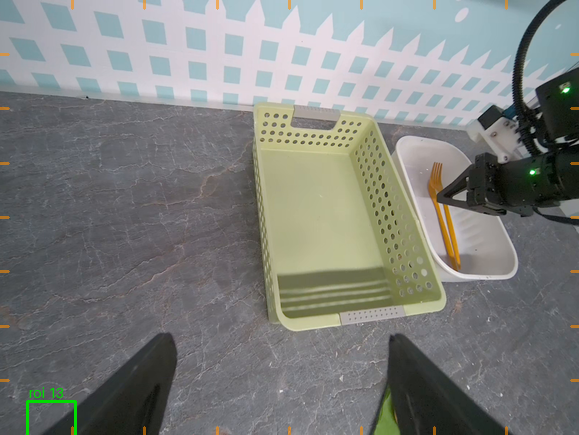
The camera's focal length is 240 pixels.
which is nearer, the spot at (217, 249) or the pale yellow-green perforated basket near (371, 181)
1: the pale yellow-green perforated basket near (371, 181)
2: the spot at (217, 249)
2
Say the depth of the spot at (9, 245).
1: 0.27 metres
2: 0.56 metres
1
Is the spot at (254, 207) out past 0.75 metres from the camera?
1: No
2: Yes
1
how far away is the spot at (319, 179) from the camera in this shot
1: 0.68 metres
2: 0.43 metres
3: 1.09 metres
2
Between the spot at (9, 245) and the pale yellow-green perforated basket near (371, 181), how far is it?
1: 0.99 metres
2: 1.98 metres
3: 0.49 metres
3
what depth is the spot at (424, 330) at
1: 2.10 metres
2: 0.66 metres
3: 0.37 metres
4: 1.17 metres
3
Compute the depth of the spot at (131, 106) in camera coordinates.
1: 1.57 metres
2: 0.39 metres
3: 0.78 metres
2
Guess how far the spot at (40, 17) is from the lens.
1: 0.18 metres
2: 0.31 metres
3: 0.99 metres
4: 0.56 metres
2
